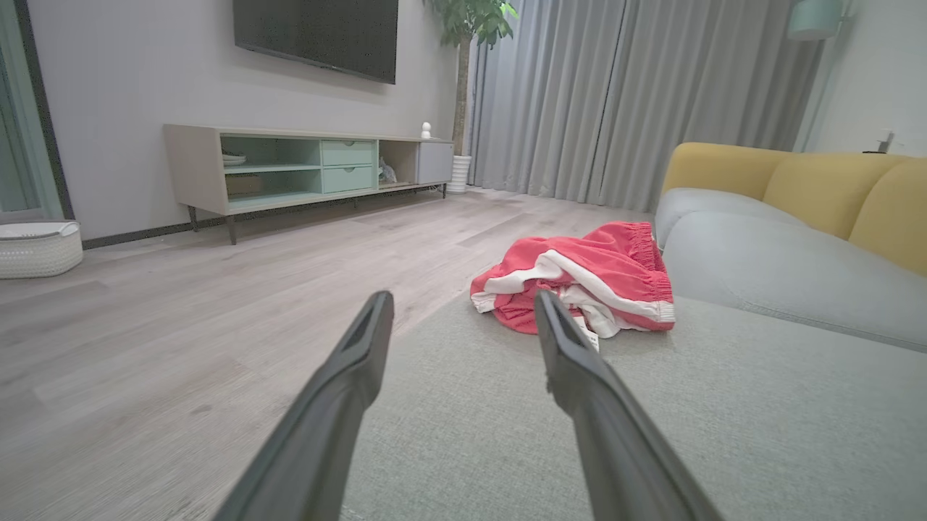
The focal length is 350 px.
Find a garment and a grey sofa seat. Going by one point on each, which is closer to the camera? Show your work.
Garment: pixel (603, 270), depth ≈ 37.2 cm
Grey sofa seat: pixel (764, 266), depth ≈ 73.5 cm
Comparison: 37.2 < 73.5
Closer to the camera: garment
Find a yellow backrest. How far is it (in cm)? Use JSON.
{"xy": [822, 183], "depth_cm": 157.2}
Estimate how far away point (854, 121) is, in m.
1.990
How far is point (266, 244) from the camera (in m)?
1.664
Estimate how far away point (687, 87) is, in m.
3.083
